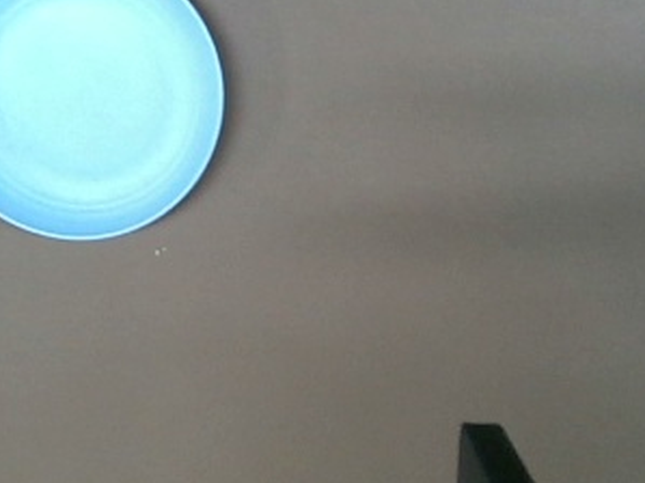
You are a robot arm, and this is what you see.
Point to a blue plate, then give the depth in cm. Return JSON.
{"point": [74, 89], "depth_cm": 56}
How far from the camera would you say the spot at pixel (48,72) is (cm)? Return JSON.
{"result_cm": 55}
